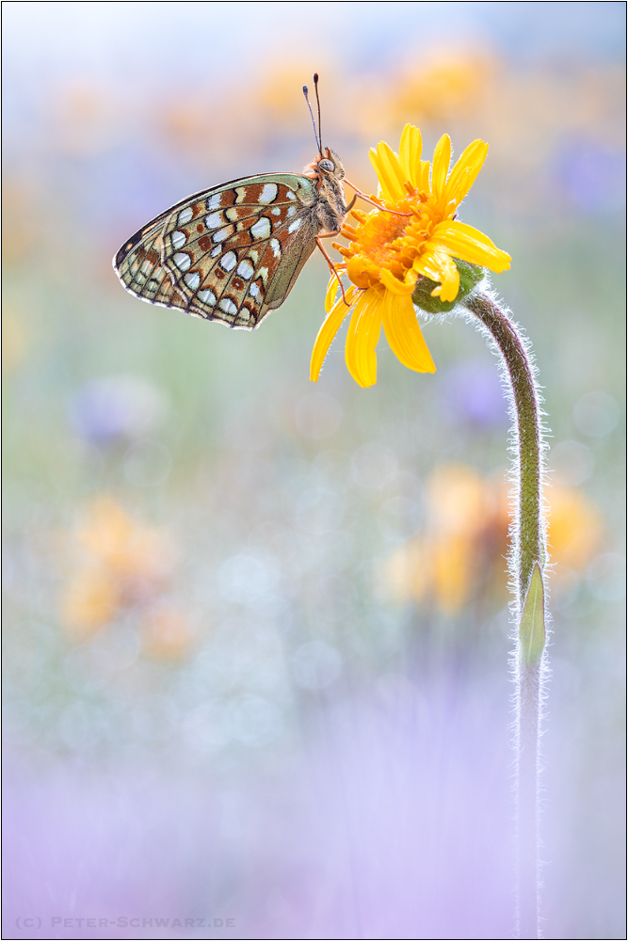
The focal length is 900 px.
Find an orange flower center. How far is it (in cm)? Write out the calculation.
Pixel: (387, 239)
Opposite edges: (349, 277), (428, 197)
Span in pixels = √((428 - 349)² + (277 - 197)²) = 112 px
Real span ≈ 1.6 cm
Distance from the camera = focal length × real span / span in pixels = 900 × 1.6 / 112 = 12.9 cm
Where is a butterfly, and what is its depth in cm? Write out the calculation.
Pixel: (237, 242)
Opposite edges: (134, 295), (350, 183)
Span in pixels = √((350 - 134)² + (295 - 183)²) = 243 px
Real span ≈ 4.1 cm
Distance from the camera = focal length × real span / span in pixels = 900 × 4.1 / 243 = 15.2 cm
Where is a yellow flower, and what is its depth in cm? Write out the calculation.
Pixel: (404, 254)
Opposite edges: (353, 376), (449, 139)
Span in pixels = √((449 - 353)² + (376 - 139)²) = 256 px
Real span ≈ 3.6 cm
Distance from the camera = focal length × real span / span in pixels = 900 × 3.6 / 256 = 12.7 cm
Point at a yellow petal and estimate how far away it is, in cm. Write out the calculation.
Pixel: (364, 338)
Opposite edges: (359, 385), (371, 288)
Span in pixels = √((371 - 359)² + (385 - 288)²) = 98 px
Real span ≈ 1.4 cm
Distance from the camera = focal length × real span / span in pixels = 900 × 1.4 / 98 = 12.9 cm
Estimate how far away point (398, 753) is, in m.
0.183
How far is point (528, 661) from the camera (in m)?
0.111
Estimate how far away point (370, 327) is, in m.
0.127
